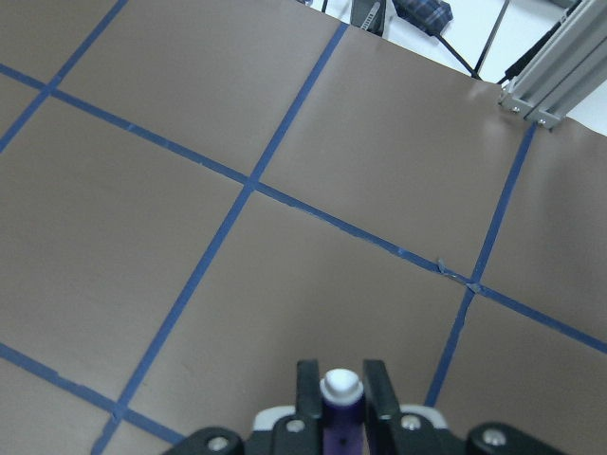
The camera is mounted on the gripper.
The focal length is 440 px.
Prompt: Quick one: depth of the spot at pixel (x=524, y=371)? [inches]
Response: Roughly 16.3 inches.

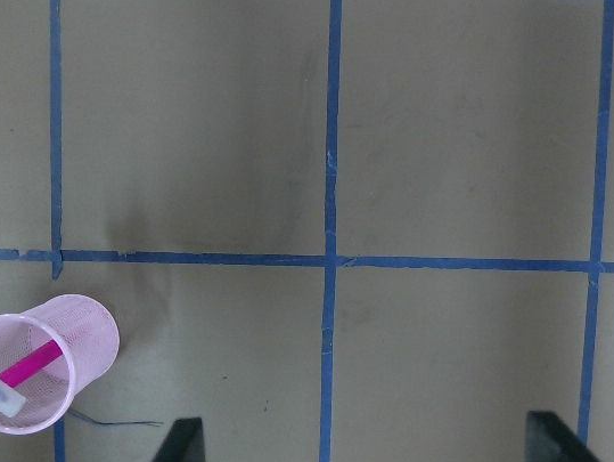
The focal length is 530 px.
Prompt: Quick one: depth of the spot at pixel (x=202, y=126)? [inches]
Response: Roughly 18.6 inches.

